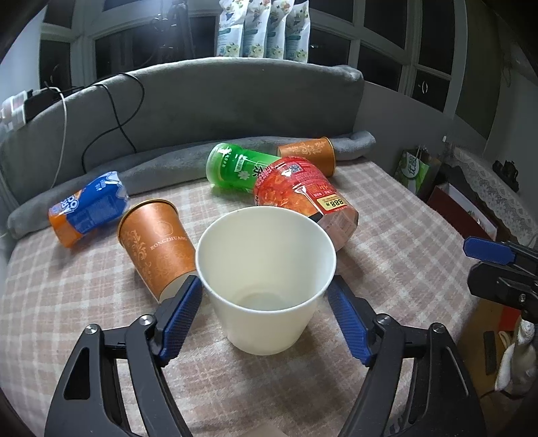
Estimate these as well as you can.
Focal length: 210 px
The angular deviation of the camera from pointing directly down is 48 deg.
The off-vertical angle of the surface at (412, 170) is 1 deg.
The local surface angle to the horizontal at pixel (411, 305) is 0 deg.
